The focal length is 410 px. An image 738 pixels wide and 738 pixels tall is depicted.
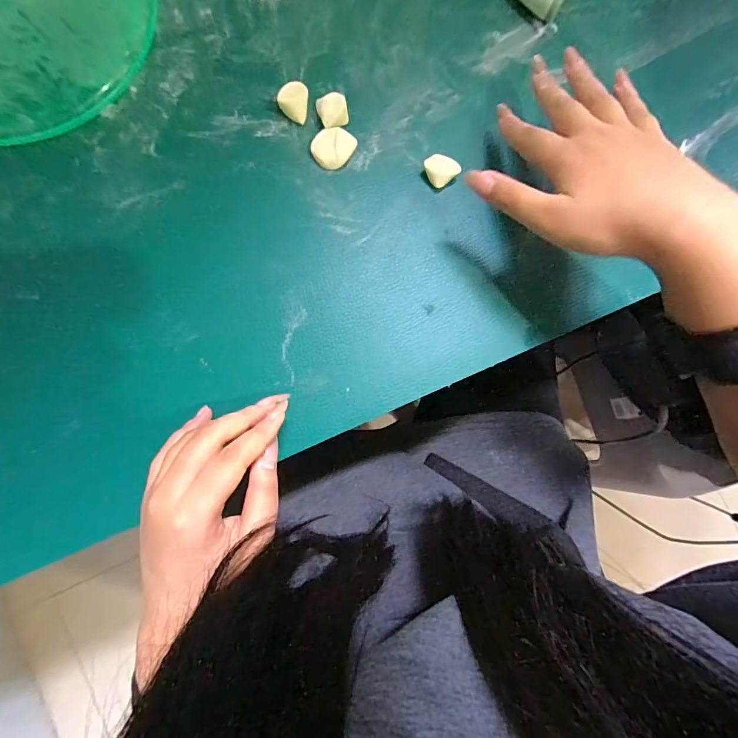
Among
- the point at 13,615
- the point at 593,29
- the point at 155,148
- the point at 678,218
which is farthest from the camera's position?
the point at 13,615

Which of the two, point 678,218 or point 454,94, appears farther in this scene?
point 454,94

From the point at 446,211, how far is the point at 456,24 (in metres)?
0.161

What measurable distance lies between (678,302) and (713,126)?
0.758ft

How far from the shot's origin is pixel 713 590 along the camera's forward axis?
0.697 ft

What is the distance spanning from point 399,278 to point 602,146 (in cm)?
15.4

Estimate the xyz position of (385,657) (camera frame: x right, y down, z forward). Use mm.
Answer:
(8, 150, 212)

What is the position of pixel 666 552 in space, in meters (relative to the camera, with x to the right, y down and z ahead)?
(0.550, 0.340, 0.754)

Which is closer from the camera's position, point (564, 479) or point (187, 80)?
point (187, 80)

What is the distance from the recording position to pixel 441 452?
17.49 inches

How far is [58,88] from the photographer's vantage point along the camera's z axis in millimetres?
292

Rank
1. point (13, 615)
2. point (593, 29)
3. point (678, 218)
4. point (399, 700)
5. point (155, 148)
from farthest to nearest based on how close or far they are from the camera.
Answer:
point (13, 615) > point (593, 29) > point (155, 148) > point (678, 218) > point (399, 700)

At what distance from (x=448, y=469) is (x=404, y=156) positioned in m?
0.304

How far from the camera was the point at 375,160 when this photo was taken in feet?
1.075

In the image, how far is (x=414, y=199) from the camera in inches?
12.92

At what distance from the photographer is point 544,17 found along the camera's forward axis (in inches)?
13.22

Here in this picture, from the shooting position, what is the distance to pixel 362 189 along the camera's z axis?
0.325 meters

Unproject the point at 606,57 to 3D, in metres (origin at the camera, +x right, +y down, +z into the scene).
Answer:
(0.203, -0.267, 0.349)

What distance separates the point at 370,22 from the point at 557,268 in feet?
0.837

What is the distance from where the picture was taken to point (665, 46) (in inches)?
13.79

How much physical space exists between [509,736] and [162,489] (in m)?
0.211

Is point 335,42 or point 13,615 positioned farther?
point 13,615

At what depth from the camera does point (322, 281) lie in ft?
1.046
